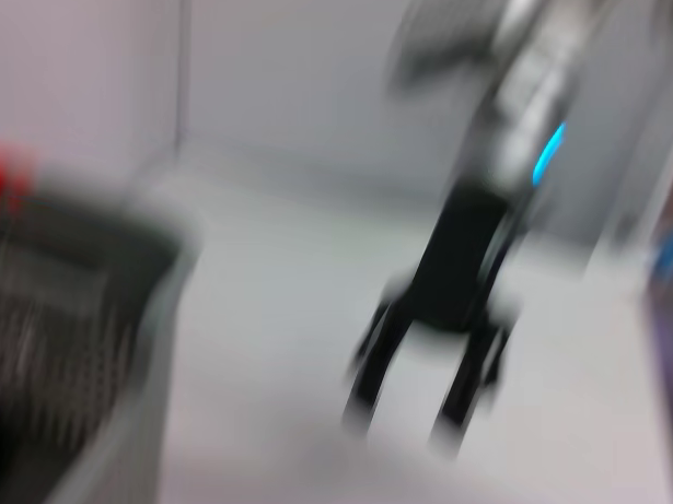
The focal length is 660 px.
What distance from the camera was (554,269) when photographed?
0.869 m

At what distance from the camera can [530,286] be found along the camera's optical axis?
2.687 feet

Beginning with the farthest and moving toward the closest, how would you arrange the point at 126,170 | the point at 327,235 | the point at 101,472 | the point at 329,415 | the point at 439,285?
the point at 327,235
the point at 126,170
the point at 329,415
the point at 439,285
the point at 101,472

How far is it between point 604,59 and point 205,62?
44.6 centimetres

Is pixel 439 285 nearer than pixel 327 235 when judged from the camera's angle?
Yes

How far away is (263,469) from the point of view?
1.665ft

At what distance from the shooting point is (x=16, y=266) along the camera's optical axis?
0.384 meters

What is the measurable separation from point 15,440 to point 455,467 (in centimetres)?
32.9

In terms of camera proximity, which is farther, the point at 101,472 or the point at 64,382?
the point at 64,382

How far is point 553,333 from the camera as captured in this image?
0.736 meters

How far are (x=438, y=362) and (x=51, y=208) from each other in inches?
15.32

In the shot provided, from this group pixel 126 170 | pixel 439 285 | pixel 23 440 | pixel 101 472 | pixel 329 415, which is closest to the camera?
pixel 101 472

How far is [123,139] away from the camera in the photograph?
71.6 cm

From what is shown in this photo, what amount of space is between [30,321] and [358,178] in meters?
0.475

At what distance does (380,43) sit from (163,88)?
0.836 ft

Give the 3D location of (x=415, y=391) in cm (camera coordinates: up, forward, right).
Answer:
(-12.9, 61.4, 7.2)

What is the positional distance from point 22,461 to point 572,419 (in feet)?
1.504

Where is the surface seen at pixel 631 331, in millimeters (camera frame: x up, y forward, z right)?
(-90, 766, 333)

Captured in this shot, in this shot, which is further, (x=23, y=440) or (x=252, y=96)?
(x=252, y=96)

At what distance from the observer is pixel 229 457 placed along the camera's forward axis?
51.2cm

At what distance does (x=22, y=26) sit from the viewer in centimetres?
52.6

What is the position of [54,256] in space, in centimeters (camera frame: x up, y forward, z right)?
(-0.2, 37.3, -15.8)

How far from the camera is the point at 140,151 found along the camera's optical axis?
0.756m
